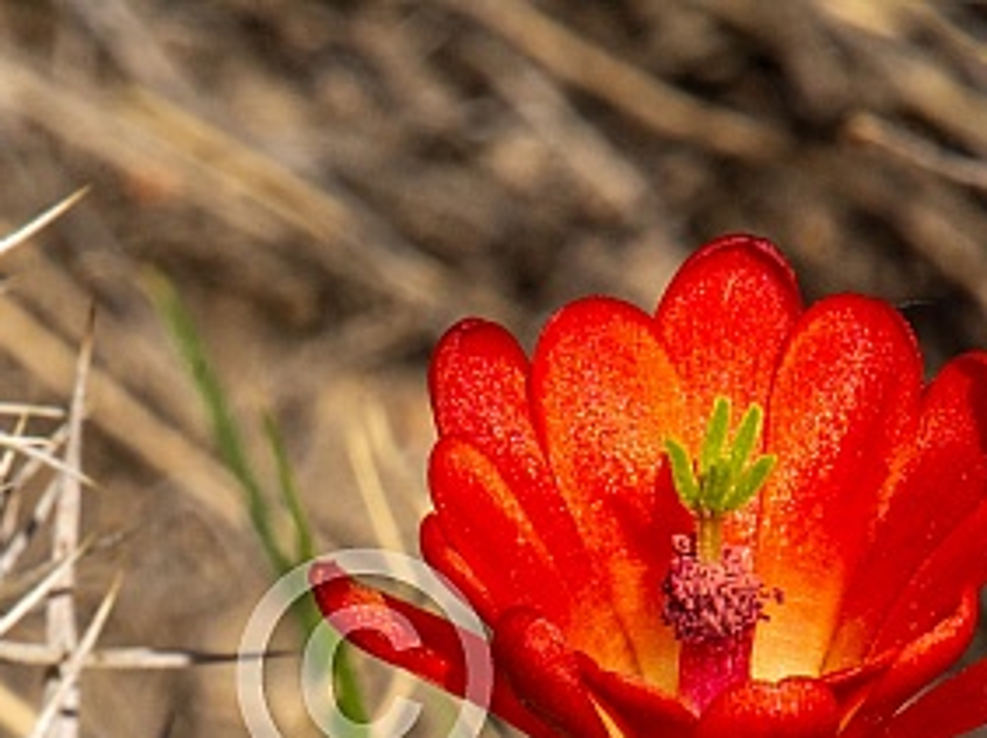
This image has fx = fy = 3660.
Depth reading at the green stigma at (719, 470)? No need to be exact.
~22 centimeters

